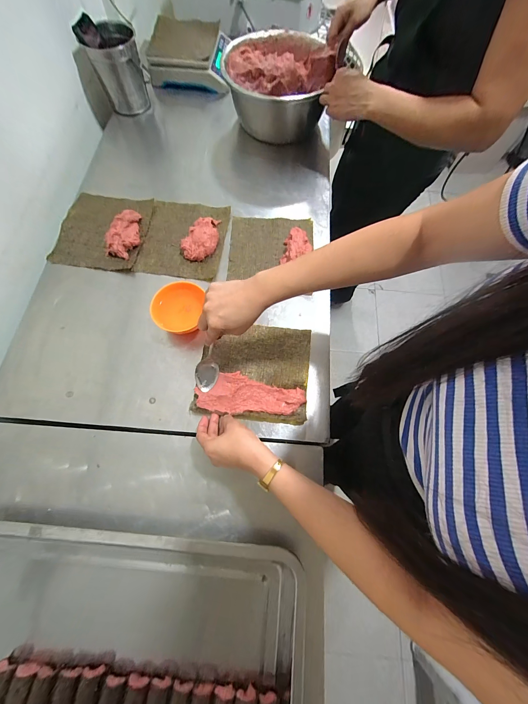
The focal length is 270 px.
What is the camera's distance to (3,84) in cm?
60.0

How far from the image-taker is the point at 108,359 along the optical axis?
50.2 centimetres

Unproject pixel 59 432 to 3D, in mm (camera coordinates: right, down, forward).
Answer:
(-350, 140, 460)

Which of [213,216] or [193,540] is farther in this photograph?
[213,216]

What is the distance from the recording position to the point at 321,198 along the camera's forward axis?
2.181 ft

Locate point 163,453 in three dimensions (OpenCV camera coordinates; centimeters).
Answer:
(-17.1, 17.5, 45.5)

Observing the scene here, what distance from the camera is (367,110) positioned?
556 millimetres

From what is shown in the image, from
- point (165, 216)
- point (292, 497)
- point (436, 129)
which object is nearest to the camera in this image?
point (292, 497)

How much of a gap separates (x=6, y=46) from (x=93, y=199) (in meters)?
0.322

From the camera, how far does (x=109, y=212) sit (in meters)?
0.637

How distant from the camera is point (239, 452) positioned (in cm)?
36.4

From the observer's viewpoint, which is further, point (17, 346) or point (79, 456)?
point (17, 346)

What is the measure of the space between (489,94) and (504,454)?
0.615 m

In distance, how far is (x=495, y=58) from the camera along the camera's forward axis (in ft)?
1.395

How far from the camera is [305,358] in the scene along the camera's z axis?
49.7 cm

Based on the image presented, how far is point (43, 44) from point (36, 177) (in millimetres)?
273

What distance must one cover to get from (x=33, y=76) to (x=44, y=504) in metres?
0.914

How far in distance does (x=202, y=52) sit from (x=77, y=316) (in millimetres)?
892

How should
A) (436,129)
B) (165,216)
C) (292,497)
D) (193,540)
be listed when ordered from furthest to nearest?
(165,216) > (436,129) > (193,540) > (292,497)

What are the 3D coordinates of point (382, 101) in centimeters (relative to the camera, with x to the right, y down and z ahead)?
(23.3, -49.0, 53.5)

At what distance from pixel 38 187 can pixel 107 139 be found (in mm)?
231

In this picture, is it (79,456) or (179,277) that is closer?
(79,456)

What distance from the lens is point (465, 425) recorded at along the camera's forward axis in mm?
175
